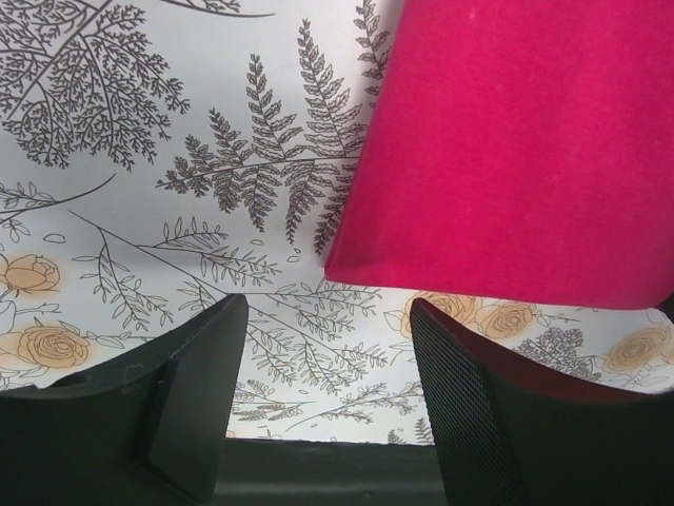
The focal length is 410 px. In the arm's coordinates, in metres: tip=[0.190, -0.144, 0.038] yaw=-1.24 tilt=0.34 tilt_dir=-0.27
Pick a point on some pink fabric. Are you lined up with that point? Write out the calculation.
Pink fabric: pixel (516, 173)
Going straight down, the gripper lands at: (312, 264)
Offset right in the picture ≈ 0.074 m
Offset up in the picture ≈ 0.040 m
Picture right, in the arm's axes = (cos(yaw), sin(yaw)) = (cos(-1.24), sin(-1.24)) = (0.325, -0.946)
Picture up, in the arm's axes = (-sin(yaw), cos(yaw)) = (0.946, 0.325)
Move = offset right * picture right + offset up * picture up = 0.074 * (0.325, -0.946) + 0.040 * (0.946, 0.325) = (0.062, -0.057) m
New position = tip + move = (0.190, -0.144) + (0.062, -0.057) = (0.252, -0.201) m
Distance to move = sqrt(0.062^2 + (-0.057)^2) = 0.084 m
Lined up (within 0.02 m)? 0.084 >= 0.02, so no
